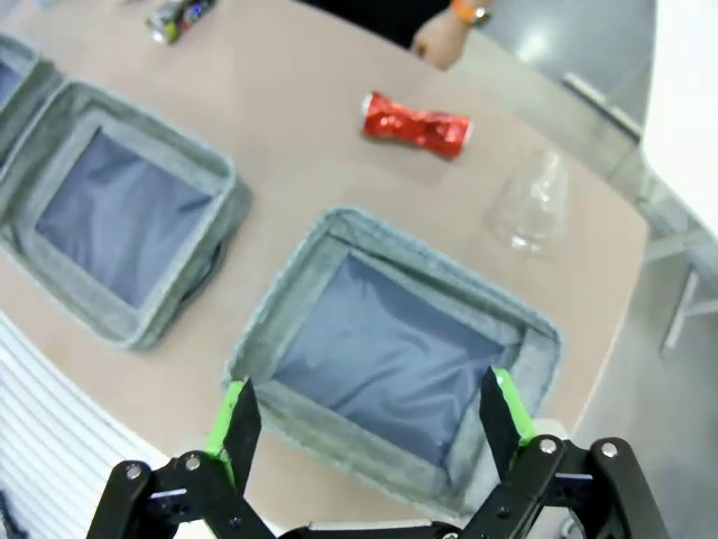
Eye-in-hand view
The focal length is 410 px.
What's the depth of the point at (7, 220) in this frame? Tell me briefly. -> 374 millimetres.
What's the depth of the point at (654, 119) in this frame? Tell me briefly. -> 564 millimetres.
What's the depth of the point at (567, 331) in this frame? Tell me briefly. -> 471 millimetres.
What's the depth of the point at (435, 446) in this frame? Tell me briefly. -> 422 millimetres.
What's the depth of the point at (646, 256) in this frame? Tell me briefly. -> 856 millimetres.
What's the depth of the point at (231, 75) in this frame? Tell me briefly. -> 478 millimetres.
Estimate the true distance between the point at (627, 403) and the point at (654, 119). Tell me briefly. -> Best guess: 1325 millimetres.
